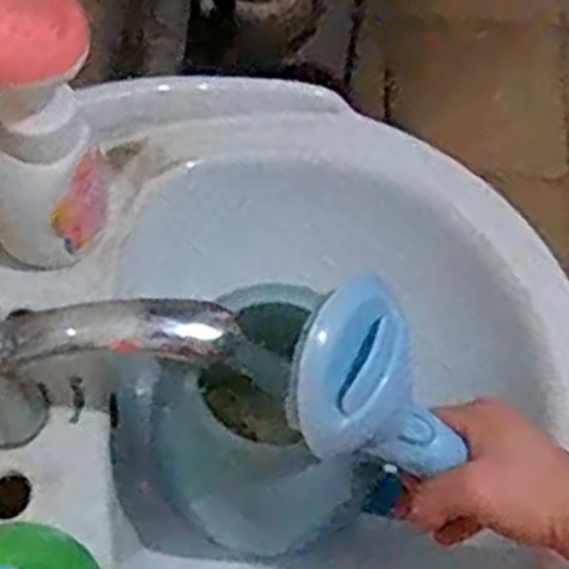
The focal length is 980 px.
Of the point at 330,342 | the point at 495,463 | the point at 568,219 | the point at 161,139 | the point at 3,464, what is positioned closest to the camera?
the point at 330,342

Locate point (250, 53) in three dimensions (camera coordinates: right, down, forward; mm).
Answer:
(-62, -409, 1780)

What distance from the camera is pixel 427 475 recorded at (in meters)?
0.489

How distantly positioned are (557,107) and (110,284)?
1337 millimetres

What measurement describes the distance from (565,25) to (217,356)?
1386mm

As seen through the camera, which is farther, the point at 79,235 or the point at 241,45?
the point at 241,45

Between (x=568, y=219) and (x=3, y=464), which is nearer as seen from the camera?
(x=3, y=464)

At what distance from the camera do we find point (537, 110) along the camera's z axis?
1814 millimetres

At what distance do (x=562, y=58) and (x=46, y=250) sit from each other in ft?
4.433

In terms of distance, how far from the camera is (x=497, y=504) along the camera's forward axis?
0.476 meters

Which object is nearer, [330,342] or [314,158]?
[330,342]

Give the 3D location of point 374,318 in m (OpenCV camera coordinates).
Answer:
(0.039, 0.015, 0.430)

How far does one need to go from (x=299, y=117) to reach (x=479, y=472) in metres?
0.311

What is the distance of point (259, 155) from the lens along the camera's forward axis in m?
0.706

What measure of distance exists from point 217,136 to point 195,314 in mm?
238

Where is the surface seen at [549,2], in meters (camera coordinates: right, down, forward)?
(0.429, -0.459, 1.676)

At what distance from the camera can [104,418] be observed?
22.85 inches

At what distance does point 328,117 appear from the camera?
0.704m

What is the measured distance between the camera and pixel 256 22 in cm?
170.9

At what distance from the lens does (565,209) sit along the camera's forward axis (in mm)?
1790

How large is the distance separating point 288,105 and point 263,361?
0.880 ft

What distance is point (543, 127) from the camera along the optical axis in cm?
180.0

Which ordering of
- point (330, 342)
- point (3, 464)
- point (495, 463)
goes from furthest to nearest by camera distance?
point (3, 464) → point (495, 463) → point (330, 342)
